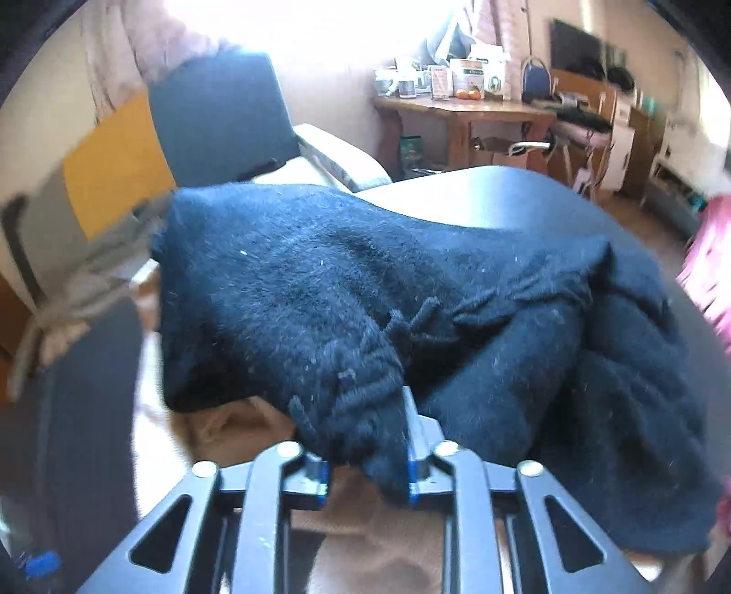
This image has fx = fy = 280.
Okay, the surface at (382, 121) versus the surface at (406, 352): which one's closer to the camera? The surface at (406, 352) is the nearer one.
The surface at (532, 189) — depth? It's about 30.8 cm away.
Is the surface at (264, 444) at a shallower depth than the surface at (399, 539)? no
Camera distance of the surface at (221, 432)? It's about 15.2 cm away.
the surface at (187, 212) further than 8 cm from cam yes
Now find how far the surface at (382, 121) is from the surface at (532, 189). Just about 91.5 cm.
